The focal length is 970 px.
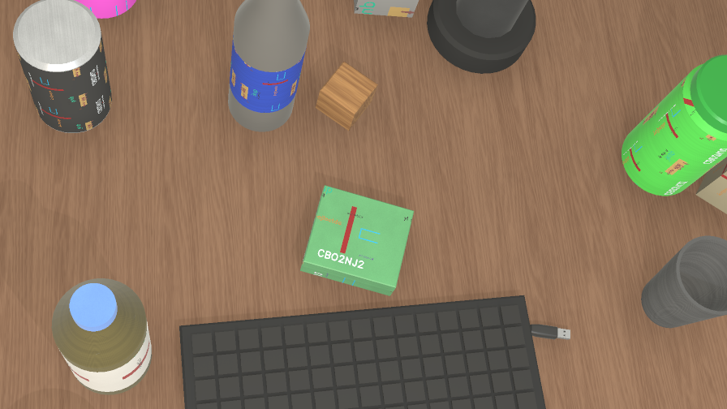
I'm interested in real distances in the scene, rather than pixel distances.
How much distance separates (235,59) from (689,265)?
1.436 feet

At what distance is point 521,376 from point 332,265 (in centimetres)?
18.7

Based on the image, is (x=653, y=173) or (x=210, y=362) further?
(x=653, y=173)

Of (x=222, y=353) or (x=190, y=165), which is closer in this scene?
(x=222, y=353)

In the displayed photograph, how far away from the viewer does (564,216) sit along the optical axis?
90.9 centimetres

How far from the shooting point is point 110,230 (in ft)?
2.73

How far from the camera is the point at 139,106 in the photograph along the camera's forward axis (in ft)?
2.88

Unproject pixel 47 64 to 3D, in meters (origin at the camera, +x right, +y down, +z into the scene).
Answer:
(-0.242, -0.107, 0.746)

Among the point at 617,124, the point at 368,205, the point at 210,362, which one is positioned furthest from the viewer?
the point at 617,124

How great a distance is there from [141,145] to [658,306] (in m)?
0.48

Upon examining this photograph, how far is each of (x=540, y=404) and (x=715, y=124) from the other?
0.28m

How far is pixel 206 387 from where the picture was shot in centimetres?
78.4

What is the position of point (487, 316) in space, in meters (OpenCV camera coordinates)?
(0.107, 0.097, 0.844)

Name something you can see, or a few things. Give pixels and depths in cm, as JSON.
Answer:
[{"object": "cup", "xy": [697, 280], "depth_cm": 87.8}, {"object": "plug", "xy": [549, 332], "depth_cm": 85.6}, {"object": "block", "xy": [346, 96], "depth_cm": 87.3}, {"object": "bottle", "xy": [103, 335], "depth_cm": 66.4}]

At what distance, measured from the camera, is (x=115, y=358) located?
0.68 meters

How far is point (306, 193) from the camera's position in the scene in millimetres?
875

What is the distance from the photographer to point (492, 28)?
906 mm

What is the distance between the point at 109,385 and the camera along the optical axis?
74.6 centimetres
